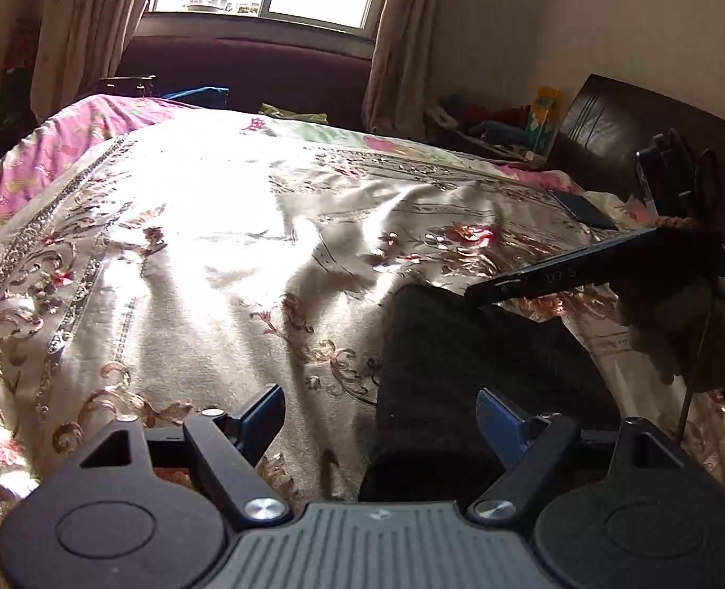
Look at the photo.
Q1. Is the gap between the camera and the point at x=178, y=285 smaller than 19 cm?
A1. no

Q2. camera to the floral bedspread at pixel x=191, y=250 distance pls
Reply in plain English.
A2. It's roughly 36.0 cm from the lens.

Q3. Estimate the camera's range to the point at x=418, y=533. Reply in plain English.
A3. Its depth is about 5.4 cm.

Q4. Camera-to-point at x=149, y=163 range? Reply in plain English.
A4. It's roughly 55.4 cm from the lens.

